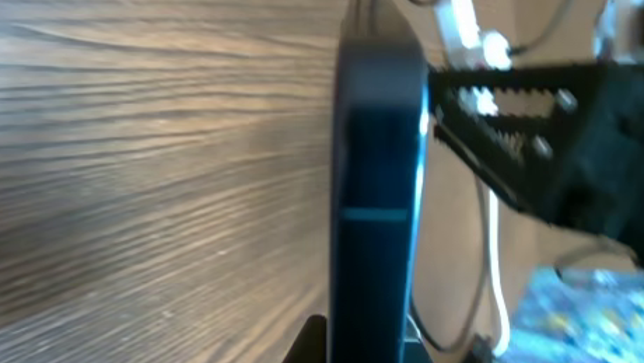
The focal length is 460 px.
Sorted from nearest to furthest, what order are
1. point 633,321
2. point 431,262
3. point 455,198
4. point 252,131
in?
point 252,131 → point 431,262 → point 455,198 → point 633,321

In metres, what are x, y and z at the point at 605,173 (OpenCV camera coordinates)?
(0.114, -0.003, 0.177)

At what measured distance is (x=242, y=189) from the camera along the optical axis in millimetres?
267

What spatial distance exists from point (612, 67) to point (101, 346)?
235mm

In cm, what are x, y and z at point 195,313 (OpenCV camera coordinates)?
(-6.5, 6.8, 23.6)

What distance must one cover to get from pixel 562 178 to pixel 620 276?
0.88m

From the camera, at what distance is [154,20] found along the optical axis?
0.732 feet

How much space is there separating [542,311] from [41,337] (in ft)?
3.35

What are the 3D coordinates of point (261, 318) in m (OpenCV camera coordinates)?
(-0.036, 0.082, 0.275)

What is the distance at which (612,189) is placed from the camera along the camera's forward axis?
18.0cm

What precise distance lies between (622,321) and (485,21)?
26.36 inches

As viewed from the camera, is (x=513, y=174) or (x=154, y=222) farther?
(x=154, y=222)

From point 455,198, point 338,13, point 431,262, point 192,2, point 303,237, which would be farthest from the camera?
point 455,198

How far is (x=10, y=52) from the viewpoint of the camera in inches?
6.82

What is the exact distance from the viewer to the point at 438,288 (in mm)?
491

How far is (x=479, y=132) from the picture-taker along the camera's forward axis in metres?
0.19

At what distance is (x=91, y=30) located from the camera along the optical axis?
7.79 inches

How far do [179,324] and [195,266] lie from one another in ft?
0.10

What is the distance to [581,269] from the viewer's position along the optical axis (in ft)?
2.99

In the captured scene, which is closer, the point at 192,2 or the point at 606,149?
the point at 606,149

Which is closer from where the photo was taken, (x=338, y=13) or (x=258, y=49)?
(x=258, y=49)

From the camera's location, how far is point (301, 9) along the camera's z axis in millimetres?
316

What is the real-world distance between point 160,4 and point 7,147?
99 millimetres
